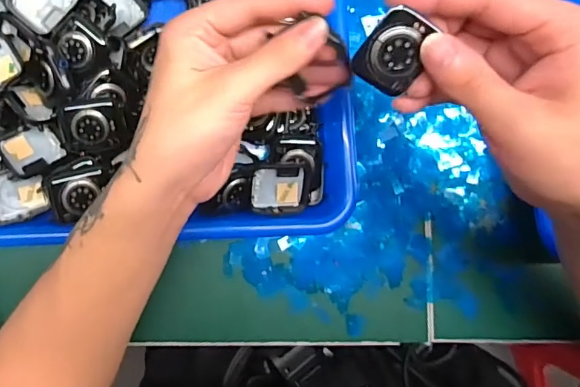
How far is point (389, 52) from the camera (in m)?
0.226
